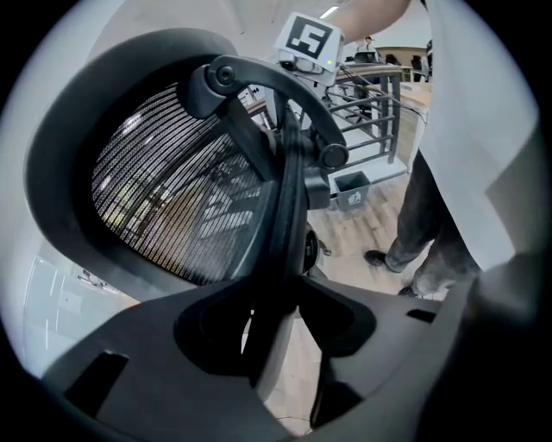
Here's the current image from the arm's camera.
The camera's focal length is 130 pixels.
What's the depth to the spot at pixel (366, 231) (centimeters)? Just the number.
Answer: 92.6
